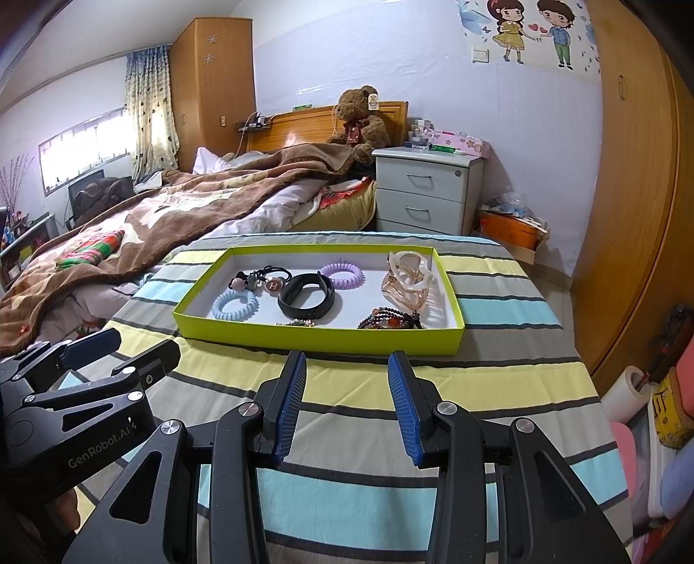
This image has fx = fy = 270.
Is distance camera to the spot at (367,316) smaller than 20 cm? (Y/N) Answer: N
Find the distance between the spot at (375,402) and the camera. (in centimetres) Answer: 18.8
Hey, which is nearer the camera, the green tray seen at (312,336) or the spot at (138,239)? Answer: green tray seen at (312,336)
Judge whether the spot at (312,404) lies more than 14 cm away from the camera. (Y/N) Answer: Y
